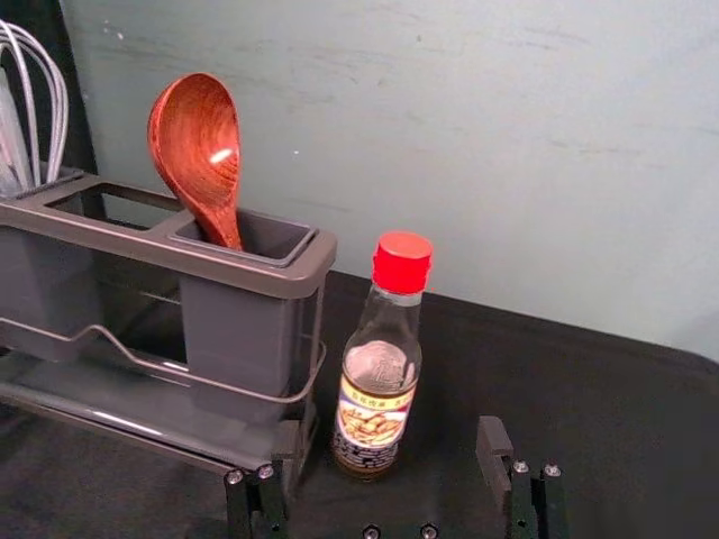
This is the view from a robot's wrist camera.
Quick check: width of the bottle at <383, 354>? Report lengths in centimetres. Just the number.
4.4
